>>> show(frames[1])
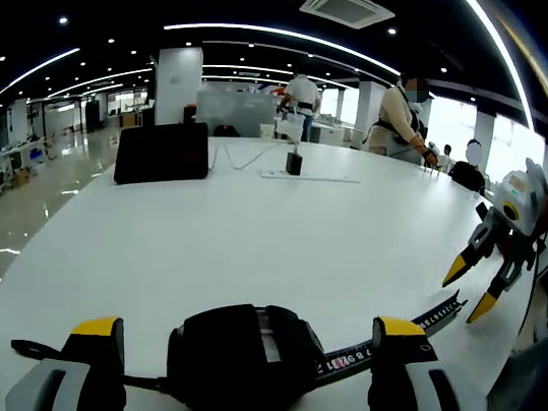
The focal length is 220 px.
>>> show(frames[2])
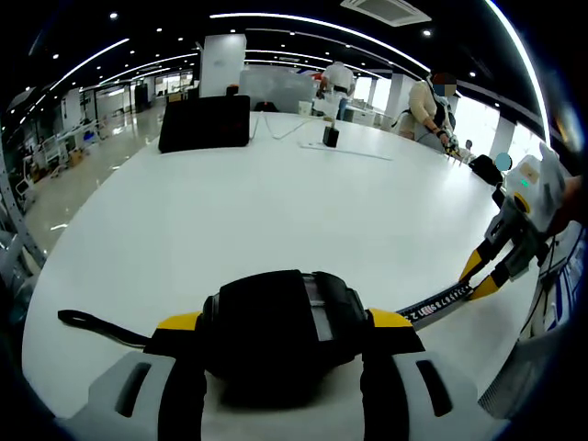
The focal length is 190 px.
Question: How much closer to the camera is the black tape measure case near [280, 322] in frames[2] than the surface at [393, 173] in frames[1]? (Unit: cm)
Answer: 82.2 centimetres.

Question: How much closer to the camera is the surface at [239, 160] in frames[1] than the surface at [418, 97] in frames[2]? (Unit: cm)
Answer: 37.0 centimetres.

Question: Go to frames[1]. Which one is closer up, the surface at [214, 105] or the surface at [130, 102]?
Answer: The surface at [214, 105].

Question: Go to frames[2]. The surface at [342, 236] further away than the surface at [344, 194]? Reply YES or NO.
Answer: NO.

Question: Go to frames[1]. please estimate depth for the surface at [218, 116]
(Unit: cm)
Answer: 112.4 centimetres.

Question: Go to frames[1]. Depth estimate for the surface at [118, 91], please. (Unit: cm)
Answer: 422.6 centimetres.

